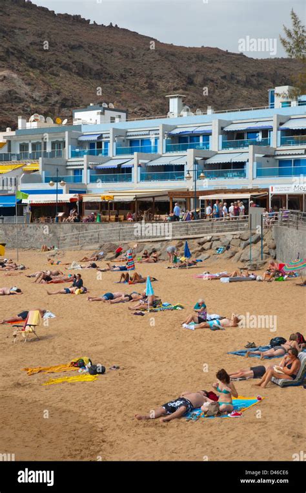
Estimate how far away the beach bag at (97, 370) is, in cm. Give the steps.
Edges: (88, 370), (105, 369)
Actual span: about 33.5 cm
Span in the image = sqrt((105 - 88)^2 + (370 - 369)^2) = 17 px
Focal length: about 650 px
Depth = focal length * actual span / span in the image = 650 * 33.5 / 17 = 1280.9 cm
